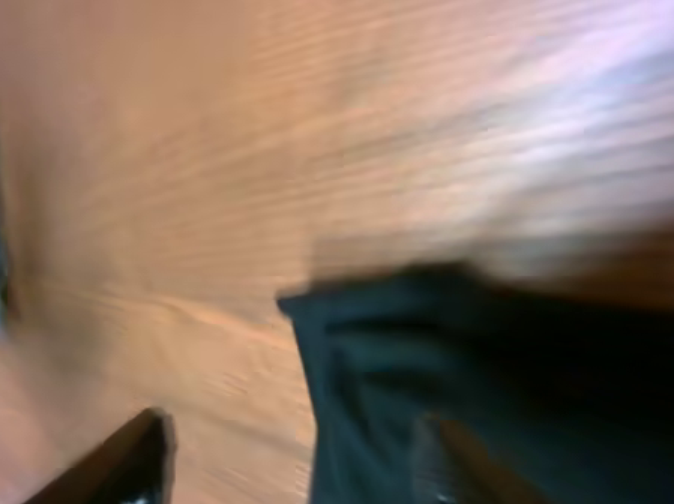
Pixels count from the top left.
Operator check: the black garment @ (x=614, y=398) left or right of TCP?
right
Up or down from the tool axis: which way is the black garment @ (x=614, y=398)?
down
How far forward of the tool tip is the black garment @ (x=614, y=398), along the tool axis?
~6 cm
